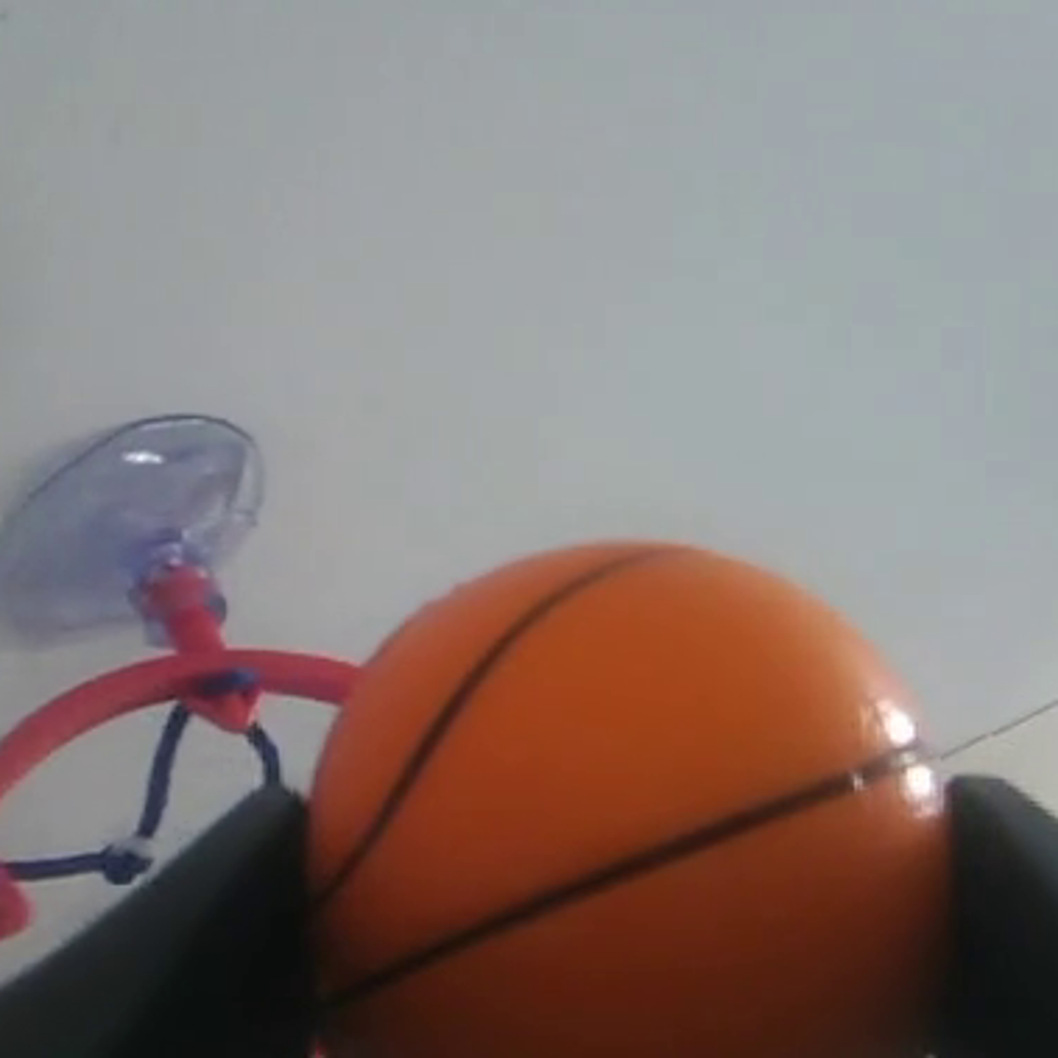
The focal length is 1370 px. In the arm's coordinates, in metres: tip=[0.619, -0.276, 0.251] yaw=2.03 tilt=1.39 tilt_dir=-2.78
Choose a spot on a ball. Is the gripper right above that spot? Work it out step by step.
Ball: at (629, 894)
Where the gripper would land: (641, 943)
Gap right in the picture: about -0.009 m
Gap up in the picture: about -0.012 m (measured parallel to the ground, though from here the point appears above the landing spot)
Picture right, in the arm's axes = (cos(yaw), sin(yaw)) = (cos(2.03), sin(2.03)) = (-0.443, 0.896)
Picture up, in the arm's axes = (-sin(yaw), cos(yaw)) = (-0.896, -0.443)
Move = gap right * picture right + gap up * picture up = -0.009 * (-0.443, 0.896) + (-0.012) * (-0.896, -0.443) = (0.015, -0.003) m
Target = tip + move = (0.619, -0.276) + (0.015, -0.003) = (0.634, -0.279) m
Distance to move = sqrt(0.015^2 + (-0.003)^2) = 0.015 m
Lined up (within 0.02 m)? 0.015 < 0.02, so yes
